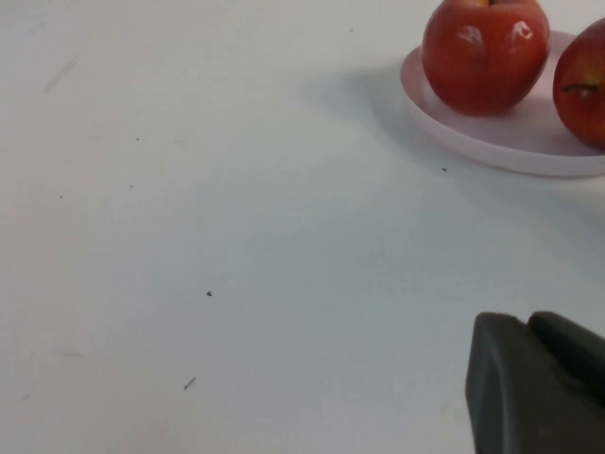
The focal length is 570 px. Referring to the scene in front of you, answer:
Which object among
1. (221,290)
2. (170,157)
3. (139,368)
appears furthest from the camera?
(170,157)

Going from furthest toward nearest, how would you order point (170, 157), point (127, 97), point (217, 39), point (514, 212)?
point (217, 39) → point (127, 97) → point (170, 157) → point (514, 212)

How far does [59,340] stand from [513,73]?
0.296m

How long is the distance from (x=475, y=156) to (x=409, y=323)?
0.137 meters

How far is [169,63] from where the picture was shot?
0.479 m

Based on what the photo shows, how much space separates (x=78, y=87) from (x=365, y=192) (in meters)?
0.257

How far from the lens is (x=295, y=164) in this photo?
364 millimetres

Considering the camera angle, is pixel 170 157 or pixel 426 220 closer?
pixel 426 220

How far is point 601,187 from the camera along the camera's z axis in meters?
0.333

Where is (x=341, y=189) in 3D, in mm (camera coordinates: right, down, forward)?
(26, -27, 342)

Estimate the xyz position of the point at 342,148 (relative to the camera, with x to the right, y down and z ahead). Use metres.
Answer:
(0.029, -0.057, 0.375)

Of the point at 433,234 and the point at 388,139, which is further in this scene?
the point at 388,139

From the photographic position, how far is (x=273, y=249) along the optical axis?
12.02 inches

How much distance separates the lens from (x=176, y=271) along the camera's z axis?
0.295 meters

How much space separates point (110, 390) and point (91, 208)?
0.131m

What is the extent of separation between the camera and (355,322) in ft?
0.874

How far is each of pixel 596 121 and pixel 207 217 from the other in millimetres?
231

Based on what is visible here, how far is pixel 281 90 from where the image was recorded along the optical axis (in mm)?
437

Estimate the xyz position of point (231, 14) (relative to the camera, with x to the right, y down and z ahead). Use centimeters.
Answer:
(-6.5, -21.2, 55.4)

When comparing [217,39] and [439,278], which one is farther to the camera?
[217,39]

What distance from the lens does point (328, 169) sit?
0.358 m

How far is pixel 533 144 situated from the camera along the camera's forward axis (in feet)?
1.207

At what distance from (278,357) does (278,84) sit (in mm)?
257
